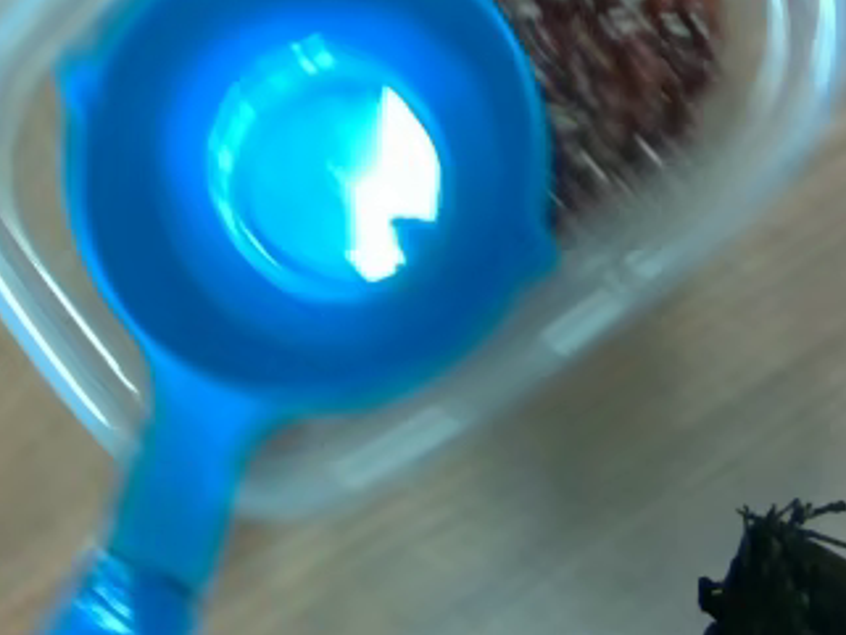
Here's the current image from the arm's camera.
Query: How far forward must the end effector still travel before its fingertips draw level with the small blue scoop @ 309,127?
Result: 10.8 centimeters along the approach axis.
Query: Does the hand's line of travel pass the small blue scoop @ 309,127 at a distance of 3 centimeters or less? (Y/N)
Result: Y
